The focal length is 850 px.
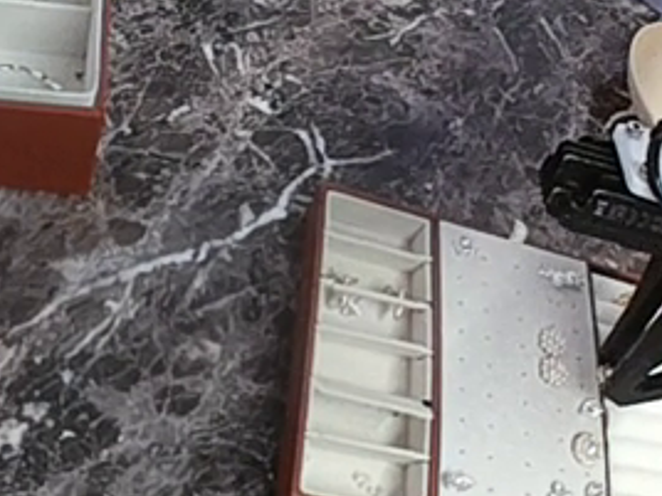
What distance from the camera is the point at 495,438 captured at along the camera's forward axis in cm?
35.8

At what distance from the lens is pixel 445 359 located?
371 mm

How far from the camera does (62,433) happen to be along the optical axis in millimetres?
315

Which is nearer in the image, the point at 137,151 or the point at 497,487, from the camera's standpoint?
the point at 497,487

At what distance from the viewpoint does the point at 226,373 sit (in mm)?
356

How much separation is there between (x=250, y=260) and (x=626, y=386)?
18.1 centimetres

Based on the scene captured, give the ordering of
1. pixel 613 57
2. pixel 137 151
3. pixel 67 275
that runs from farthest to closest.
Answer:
pixel 613 57 → pixel 137 151 → pixel 67 275

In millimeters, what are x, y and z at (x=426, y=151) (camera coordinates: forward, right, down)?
(473, 54, -53)

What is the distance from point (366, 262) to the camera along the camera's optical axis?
399mm

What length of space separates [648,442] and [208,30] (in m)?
0.32

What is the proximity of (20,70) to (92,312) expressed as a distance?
13.4cm

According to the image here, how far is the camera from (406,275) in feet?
1.32

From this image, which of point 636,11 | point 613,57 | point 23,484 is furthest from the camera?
point 636,11

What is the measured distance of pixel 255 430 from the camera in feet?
1.14

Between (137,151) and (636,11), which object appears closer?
(137,151)

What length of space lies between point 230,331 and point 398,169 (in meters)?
0.14

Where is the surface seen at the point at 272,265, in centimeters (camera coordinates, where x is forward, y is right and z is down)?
(39.4, -2.7, 0.8)

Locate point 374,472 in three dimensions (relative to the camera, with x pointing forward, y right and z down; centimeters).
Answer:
(33.5, 1.9, 9.0)

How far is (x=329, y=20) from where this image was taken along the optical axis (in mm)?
510

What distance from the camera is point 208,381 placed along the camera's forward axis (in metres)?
0.35

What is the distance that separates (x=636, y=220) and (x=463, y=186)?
0.583 feet

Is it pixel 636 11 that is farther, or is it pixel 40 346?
pixel 636 11

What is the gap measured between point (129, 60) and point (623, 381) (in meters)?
0.29
